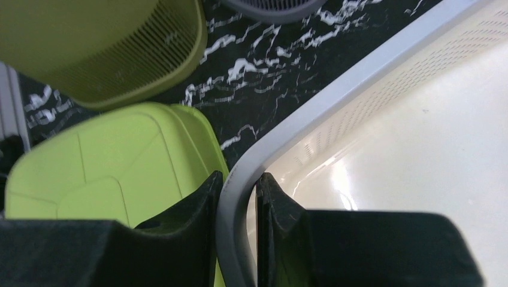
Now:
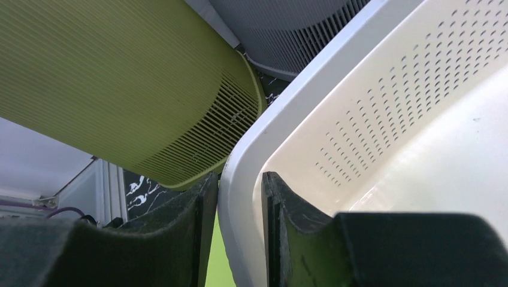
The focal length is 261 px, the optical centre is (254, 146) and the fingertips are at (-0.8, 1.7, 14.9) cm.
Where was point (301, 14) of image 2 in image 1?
out of view
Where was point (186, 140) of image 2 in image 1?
[109, 55]
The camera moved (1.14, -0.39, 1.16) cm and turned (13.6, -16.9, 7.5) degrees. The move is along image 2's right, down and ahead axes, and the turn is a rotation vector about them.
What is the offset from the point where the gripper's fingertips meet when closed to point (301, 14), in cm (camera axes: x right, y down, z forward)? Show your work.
Match in image 1: out of view, so can't triangulate
Depth ≈ 27.4 cm
Right of the camera ≈ 5.0 cm
Down from the camera ≈ -14.0 cm
Offset = (right, down, depth) − fingertips = (5.0, -14.0, 27.4) − (-0.8, 1.7, 14.9) = (5.8, -15.7, 12.5) cm
Between the fingers? no
